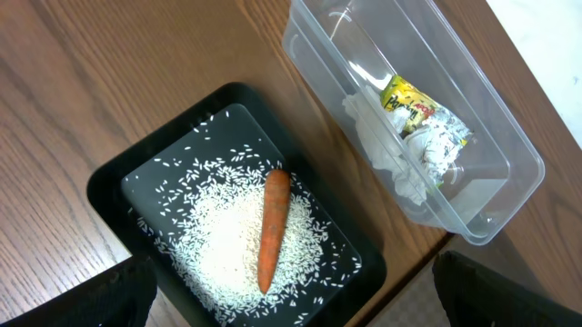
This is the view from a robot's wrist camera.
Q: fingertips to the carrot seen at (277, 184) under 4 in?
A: no
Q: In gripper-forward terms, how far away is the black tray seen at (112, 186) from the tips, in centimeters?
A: around 18.6 cm
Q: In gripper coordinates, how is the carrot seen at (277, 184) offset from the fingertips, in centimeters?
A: left by 1.6 cm, then down by 8.5 cm, then forward by 20.1 cm
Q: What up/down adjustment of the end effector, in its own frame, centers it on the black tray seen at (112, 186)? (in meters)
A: down by 0.079 m
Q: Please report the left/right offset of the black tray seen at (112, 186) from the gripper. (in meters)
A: left by 0.183 m
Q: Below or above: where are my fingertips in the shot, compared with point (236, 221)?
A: below
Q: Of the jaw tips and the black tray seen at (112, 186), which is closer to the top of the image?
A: the black tray seen at (112, 186)
